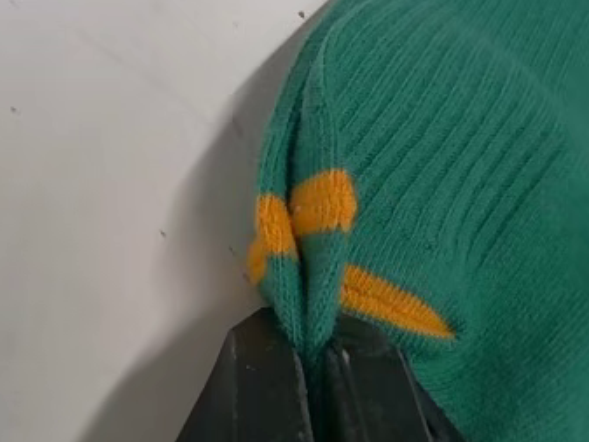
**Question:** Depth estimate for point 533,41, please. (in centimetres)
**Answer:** 16.1 centimetres.

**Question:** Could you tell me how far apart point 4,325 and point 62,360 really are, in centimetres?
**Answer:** 0.9 centimetres.

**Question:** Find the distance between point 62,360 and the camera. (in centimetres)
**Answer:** 8.9 centimetres.

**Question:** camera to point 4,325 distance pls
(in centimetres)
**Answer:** 8.6 centimetres.

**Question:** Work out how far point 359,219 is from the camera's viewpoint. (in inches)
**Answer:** 4.0 inches.

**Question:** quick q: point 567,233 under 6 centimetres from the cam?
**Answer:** No.

